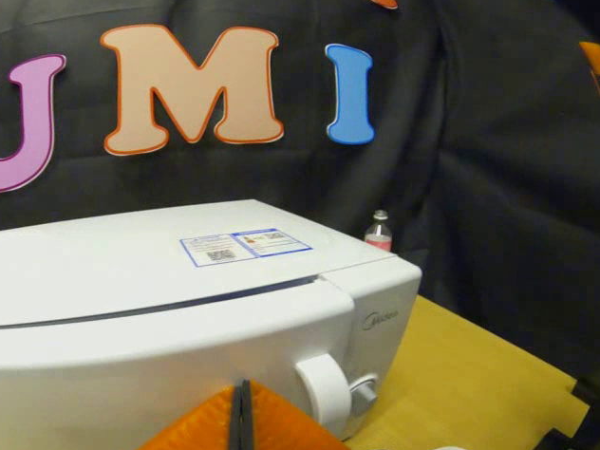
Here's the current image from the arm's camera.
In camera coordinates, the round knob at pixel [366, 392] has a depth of 0.188 metres.
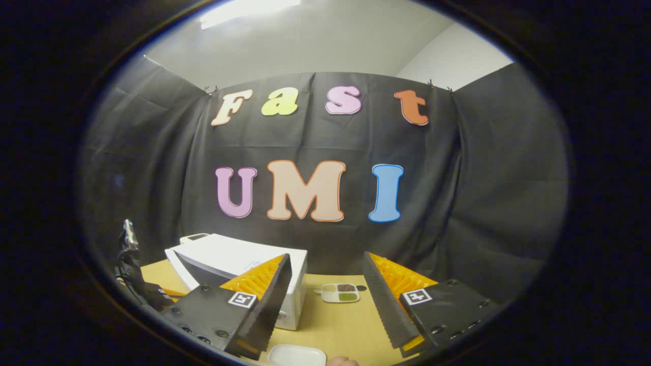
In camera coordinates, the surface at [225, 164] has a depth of 0.768 metres.
